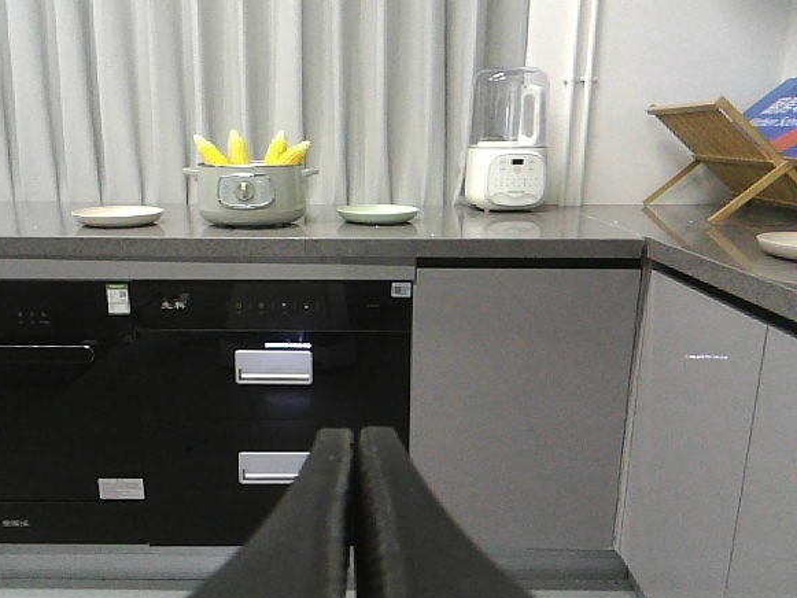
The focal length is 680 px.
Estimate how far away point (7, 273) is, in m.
1.413
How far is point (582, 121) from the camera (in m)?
1.924
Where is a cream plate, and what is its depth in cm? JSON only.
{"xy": [774, 243], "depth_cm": 111.8}
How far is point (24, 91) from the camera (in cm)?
193.7
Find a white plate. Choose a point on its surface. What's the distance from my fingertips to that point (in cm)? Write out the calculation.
Where the fingertips would meet: pixel (361, 476), depth ~ 12.0 cm
White plate: pixel (100, 216), depth ~ 150.2 cm
Ahead = object depth - fingertip depth = 150.2 - 12.0 = 138.2 cm
Right of the fingertips ~ -57.3 cm
Down from the fingertips ~ -23.2 cm
Straight-line distance = sqrt(ahead**2 + right**2 + down**2) = sqrt(138.2**2 + (-57.3)**2 + (-23.2)**2) = 151.4 cm
